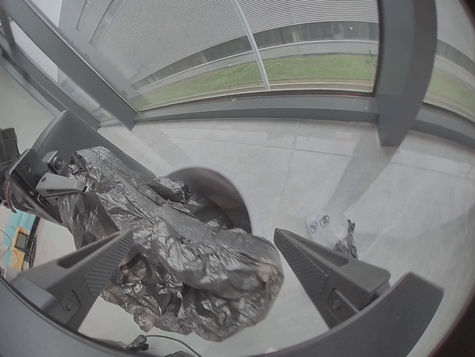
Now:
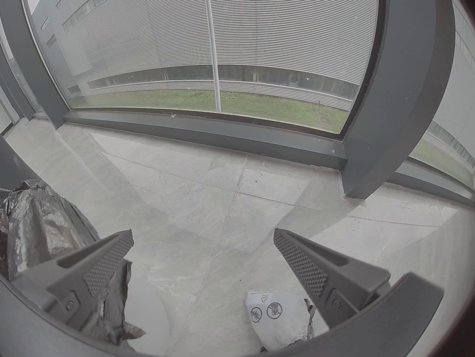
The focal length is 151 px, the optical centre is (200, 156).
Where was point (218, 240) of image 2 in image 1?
[284, 183]
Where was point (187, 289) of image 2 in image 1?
[265, 218]
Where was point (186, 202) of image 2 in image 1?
[257, 161]
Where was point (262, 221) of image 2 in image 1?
[314, 167]
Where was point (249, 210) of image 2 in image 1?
[304, 161]
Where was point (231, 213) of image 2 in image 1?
[291, 165]
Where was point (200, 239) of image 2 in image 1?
[271, 184]
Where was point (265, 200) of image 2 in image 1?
[315, 152]
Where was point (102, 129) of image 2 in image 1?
[174, 121]
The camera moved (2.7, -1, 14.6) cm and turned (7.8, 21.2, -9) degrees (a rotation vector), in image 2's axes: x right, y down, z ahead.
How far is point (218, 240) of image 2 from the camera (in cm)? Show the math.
In image 1: (284, 183)
Lens distortion: too large to triangulate
Depth by eye ~ 26.1 cm
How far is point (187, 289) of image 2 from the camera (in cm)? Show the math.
In image 1: (265, 218)
Lens distortion: too large to triangulate
Depth by eye ~ 20.8 cm
